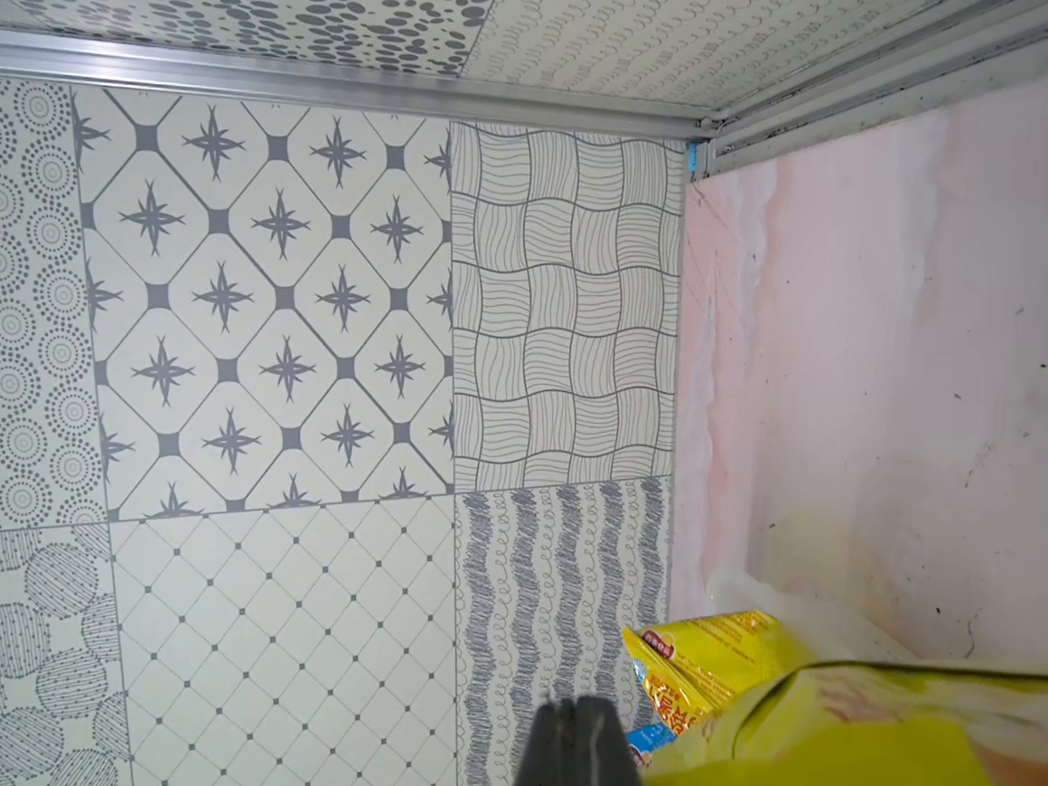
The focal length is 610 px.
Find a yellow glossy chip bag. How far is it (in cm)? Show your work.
Position in the image: (706, 659)
Edge pixels: (644, 687), (774, 618)
Size in pixels = √((774 − 644)² + (687 − 618)²) = 147 px
Physical size ≈ 8.4 cm
Depth = focal length × physical size ÷ size in pixels = 610 × 8.4 ÷ 147 = 34.9 cm
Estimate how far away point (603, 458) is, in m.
0.747
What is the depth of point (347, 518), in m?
0.665
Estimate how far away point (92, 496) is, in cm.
58.8
